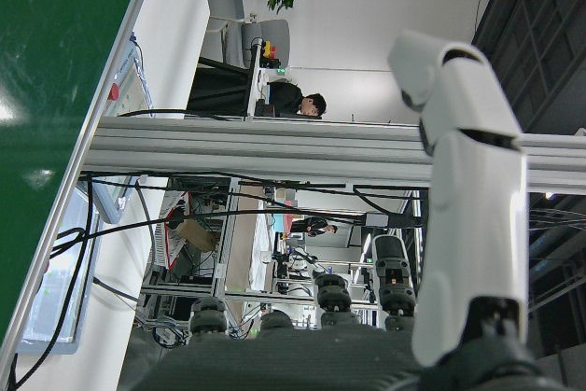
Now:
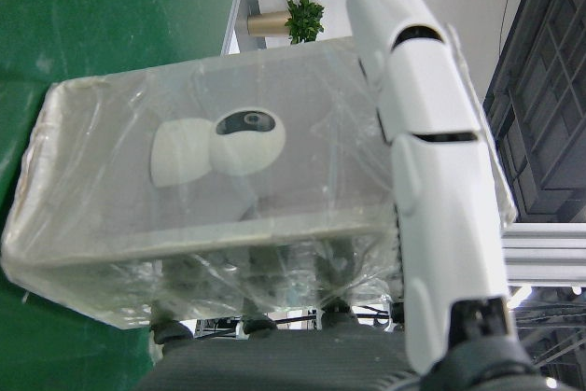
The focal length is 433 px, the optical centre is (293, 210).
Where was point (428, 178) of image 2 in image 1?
moved
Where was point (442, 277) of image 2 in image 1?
moved
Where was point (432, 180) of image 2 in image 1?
moved
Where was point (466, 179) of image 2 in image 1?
moved
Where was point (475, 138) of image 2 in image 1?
moved
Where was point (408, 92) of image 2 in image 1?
moved
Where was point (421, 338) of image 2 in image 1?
on the gripper
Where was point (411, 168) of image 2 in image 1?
moved
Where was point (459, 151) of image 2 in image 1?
moved
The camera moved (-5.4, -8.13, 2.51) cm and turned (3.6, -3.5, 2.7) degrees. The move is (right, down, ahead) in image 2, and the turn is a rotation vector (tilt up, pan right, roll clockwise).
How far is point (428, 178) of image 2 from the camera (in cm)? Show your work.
Match in image 1: it moved, so can't triangulate
Depth by eye ≈ 9.6 cm
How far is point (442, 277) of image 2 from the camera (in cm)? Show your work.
Match in image 1: it moved, so can't triangulate
Depth by eye ≈ 9.0 cm
